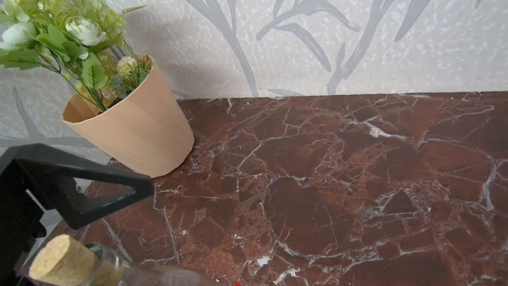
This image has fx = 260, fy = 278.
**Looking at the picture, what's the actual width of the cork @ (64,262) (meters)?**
approx. 0.027 meters

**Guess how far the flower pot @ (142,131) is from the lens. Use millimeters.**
approx. 488 millimeters

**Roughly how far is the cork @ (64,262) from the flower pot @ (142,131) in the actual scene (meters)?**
approx. 0.413 meters

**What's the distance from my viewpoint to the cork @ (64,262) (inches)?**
approx. 5.0 inches

